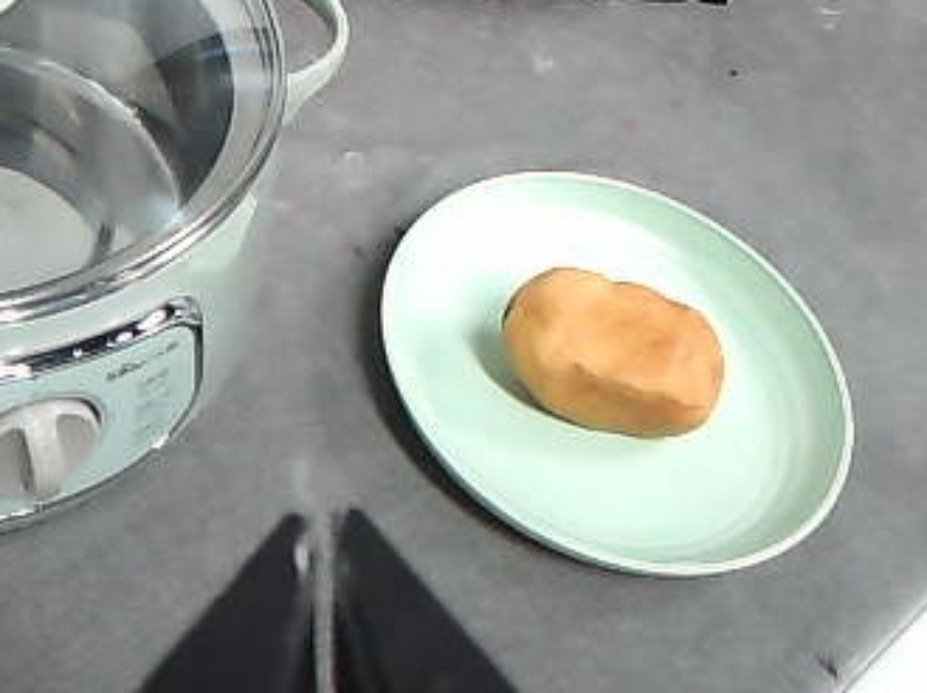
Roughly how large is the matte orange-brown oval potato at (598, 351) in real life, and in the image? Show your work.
Physical size ≈ 8.7 cm
Edges: (504, 325), (718, 385)
Size in pixels = √((718 − 504)² + (385 − 325)²) = 222 px
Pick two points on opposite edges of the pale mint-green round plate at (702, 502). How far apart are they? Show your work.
Physical size ≈ 20.5 cm
Edges: (390, 262), (841, 488)
Size in pixels = √((841 − 390)² + (488 − 262)²) = 504 px
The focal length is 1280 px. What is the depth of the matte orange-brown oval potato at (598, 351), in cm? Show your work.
Depth = focal length × physical size ÷ size in pixels = 1280 × 8.7 ÷ 222 = 50.2 cm
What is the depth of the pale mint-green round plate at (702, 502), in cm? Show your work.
Depth = focal length × physical size ÷ size in pixels = 1280 × 20.5 ÷ 504 = 52.1 cm
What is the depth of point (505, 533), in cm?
49.5
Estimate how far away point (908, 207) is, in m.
0.68
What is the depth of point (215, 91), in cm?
46.6
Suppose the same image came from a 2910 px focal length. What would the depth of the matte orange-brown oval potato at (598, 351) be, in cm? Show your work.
Depth = focal length × physical size ÷ size in pixels = 2910 × 8.7 ÷ 222 = 114.0 cm
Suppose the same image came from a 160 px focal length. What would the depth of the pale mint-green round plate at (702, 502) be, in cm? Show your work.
Depth = focal length × physical size ÷ size in pixels = 160 × 20.5 ÷ 504 = 6.5 cm
